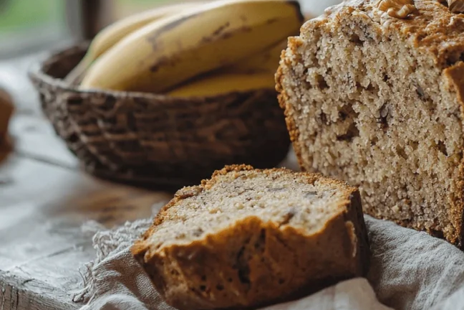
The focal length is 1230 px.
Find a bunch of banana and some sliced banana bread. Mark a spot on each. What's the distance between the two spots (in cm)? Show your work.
Bunch of banana: pixel (194, 49), depth ≈ 70.7 cm
Sliced banana bread: pixel (254, 240), depth ≈ 54.1 cm
Gap across the image ≈ 10.3 cm
Depth gap = 70.7 - 54.1 = 16.6 cm
Total distance = sqrt(gap across the image^2 + depth gap^2) = sqrt(10.3^2 + 16.6^2) = 19.5 cm
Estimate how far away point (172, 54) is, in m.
0.710
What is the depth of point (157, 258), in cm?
54.5
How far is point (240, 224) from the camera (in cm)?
54.1
